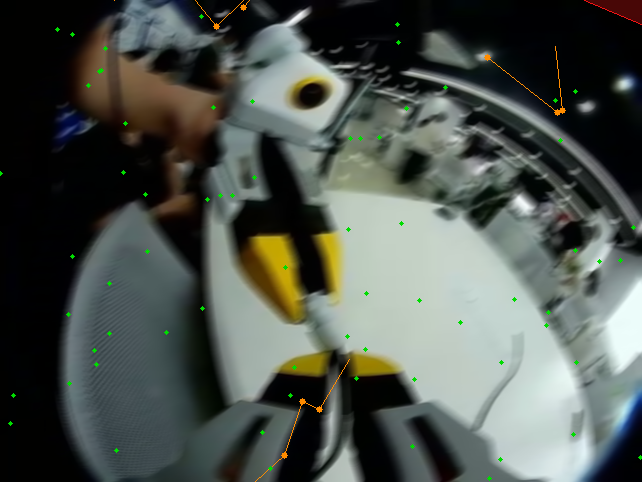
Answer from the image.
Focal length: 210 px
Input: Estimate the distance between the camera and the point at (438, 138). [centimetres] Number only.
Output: 276.7
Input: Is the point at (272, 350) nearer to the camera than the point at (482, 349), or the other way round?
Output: point at (272, 350)
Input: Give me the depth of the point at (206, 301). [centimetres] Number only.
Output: 30.9
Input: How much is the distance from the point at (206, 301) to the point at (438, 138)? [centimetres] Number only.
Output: 366.8
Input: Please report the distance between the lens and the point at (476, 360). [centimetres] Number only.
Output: 34.0
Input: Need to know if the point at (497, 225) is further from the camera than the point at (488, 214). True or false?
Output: False.
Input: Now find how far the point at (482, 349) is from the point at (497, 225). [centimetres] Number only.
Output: 84.8
